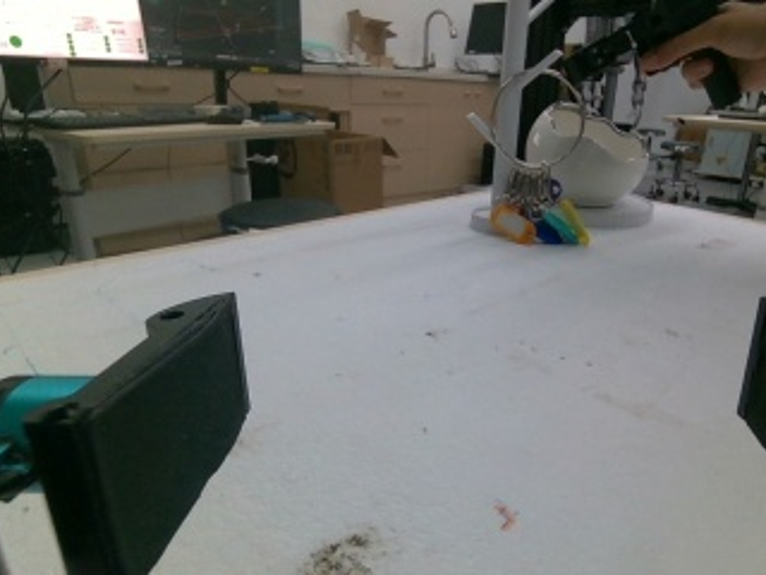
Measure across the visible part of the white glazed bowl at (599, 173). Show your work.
True size ≈ 12.8 cm
Opposite edges: (530, 132), (635, 184)
Size in pixels = √((635 − 530)² + (184 − 132)²) = 117 px
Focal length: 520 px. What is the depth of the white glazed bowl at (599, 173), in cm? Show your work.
Distance = focal length × true size ÷ size in pixels = 520 × 12.8 ÷ 117 = 56.9 cm
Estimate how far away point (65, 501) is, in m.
0.050
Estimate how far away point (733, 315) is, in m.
0.346
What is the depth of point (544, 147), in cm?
56.2
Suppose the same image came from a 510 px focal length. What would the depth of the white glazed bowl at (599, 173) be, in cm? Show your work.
Distance = focal length × true size ÷ size in pixels = 510 × 12.8 ÷ 117 = 55.8 cm
